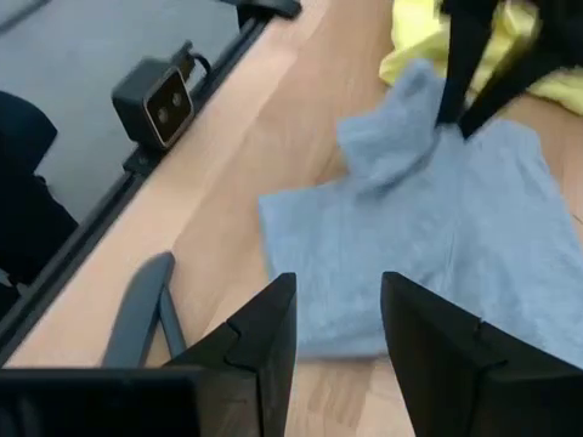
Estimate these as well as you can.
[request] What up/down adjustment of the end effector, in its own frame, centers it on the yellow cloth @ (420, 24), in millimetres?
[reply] Shift 94 mm up.
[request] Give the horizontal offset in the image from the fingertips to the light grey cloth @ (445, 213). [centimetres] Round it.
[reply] Estimate: 9 cm right.
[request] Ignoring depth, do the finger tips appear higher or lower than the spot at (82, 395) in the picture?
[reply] The finger tips are higher in the picture.
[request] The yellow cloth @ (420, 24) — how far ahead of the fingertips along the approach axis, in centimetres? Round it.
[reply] The yellow cloth @ (420, 24) is 26 cm ahead.
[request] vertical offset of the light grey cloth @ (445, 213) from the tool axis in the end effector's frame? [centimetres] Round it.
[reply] The gripper should go 3 cm down.
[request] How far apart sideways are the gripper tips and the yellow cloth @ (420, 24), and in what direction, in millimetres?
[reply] That's 89 mm right.
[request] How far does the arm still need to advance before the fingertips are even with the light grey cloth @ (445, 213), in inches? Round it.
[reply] Approximately 6 in.
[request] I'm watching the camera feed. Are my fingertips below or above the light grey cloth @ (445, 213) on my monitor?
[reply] The fingertips appear below the light grey cloth @ (445, 213) in the photo.
